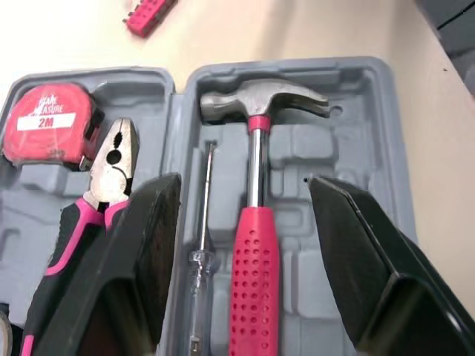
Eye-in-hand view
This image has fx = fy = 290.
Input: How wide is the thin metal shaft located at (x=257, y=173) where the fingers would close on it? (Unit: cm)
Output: 1.0 centimetres.
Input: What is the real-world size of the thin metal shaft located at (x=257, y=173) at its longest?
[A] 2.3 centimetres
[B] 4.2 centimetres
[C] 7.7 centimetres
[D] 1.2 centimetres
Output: B
